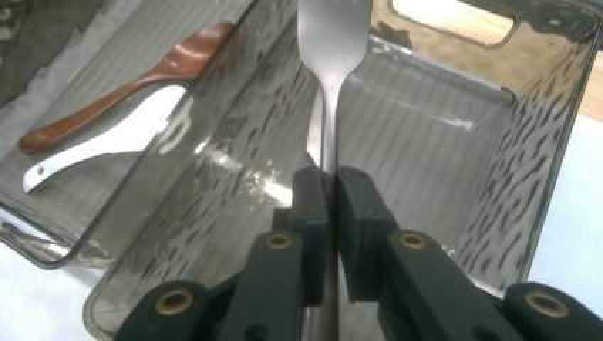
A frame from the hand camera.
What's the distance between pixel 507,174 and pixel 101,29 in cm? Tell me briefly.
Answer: As the crow flies, pixel 507,174 to pixel 101,29 is 34.3 cm.
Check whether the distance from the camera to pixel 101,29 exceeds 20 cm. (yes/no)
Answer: yes
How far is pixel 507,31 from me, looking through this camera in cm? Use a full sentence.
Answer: The distance between the camera and pixel 507,31 comes out to 20.6 cm.
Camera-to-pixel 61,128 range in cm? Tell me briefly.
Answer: The z-distance from the camera to pixel 61,128 is 22.8 cm.
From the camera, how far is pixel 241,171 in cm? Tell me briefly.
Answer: Pixel 241,171 has a depth from the camera of 22.3 cm.
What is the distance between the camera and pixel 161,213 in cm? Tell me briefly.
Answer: Pixel 161,213 appears at a camera distance of 14.9 cm.
